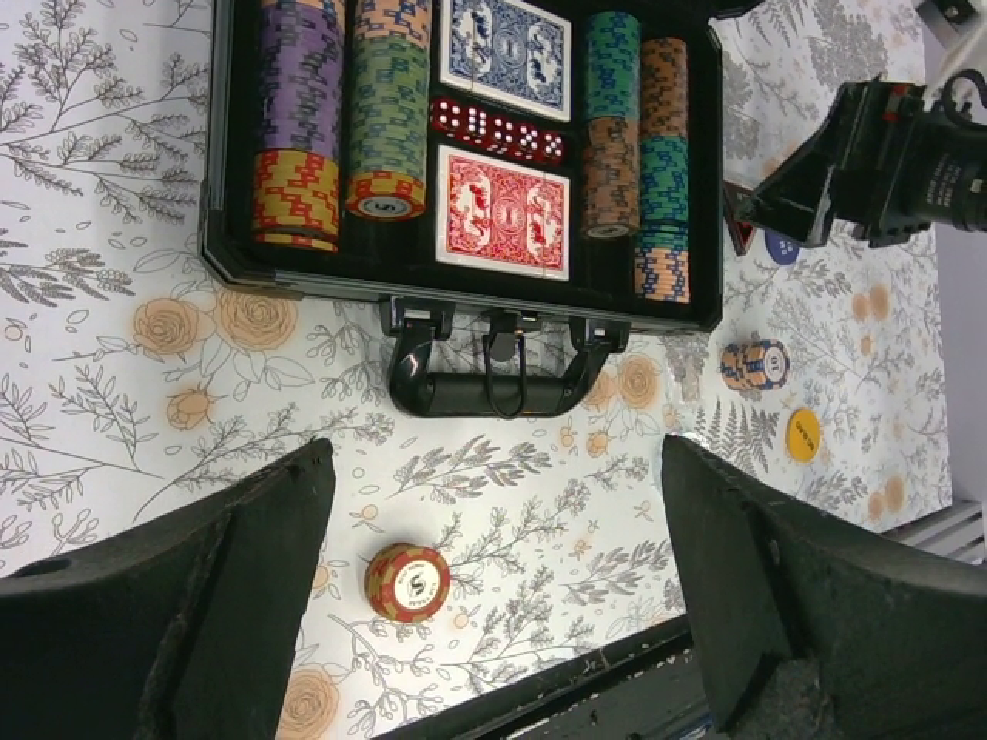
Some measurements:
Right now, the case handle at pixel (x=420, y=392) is 18.0 centimeters from the gripper tips.
